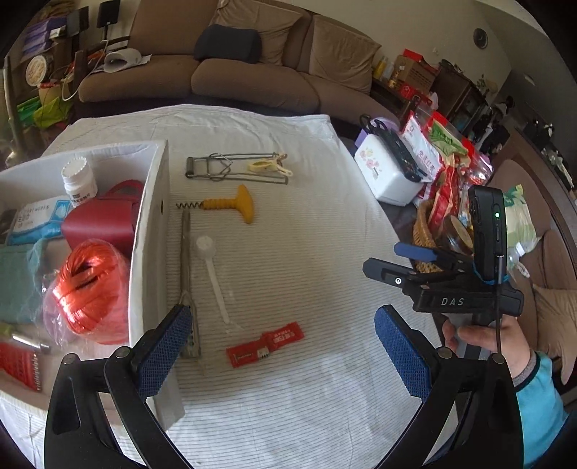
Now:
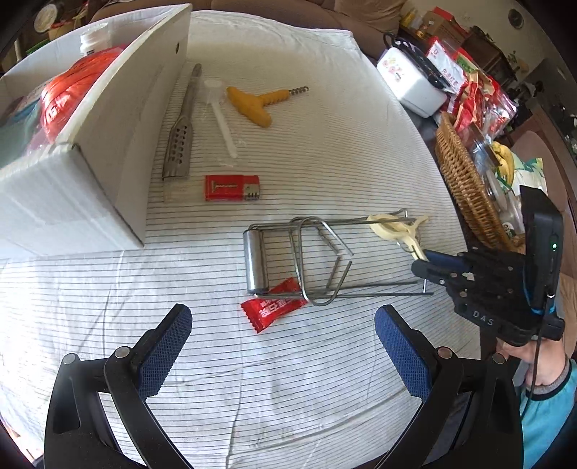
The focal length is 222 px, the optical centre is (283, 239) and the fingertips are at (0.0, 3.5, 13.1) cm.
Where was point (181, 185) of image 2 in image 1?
[198, 362]
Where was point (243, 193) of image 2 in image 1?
[258, 356]
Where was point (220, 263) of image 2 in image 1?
[238, 414]
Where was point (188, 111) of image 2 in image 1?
[188, 282]
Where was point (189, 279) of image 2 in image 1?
[218, 426]
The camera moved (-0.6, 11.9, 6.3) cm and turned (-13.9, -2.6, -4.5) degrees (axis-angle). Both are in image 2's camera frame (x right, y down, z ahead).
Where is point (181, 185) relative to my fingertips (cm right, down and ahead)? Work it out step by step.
In image 1: (198, 362)
Lens distortion: too large to triangulate
Estimated depth ≈ 17.0 cm
Right of the camera ≈ -8.7 cm
Down from the camera ≈ -4.5 cm
Offset = (right, down, depth) - fingertips = (-8.7, -4.5, 17.0) - (0.0, 3.5, 13.1) = (-8.7, -8.0, 3.9) cm
Between the fingers? no
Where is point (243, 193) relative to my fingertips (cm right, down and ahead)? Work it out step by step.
In image 1: (258, 356)
Lens distortion: too large to triangulate
Estimated depth ≈ 17.8 cm
Right of the camera = (x - centre x) × depth / focal length = (243 - 283) × 17.8 / 222 = -3.2 cm
Down from the camera = (y - centre y) × depth / focal length = (193 - 239) × 17.8 / 222 = -3.7 cm
Offset = (right, down, depth) - fingertips = (-3.2, -3.7, 17.8) - (0.0, 3.5, 13.1) = (-3.2, -7.2, 4.7) cm
Between the fingers? no
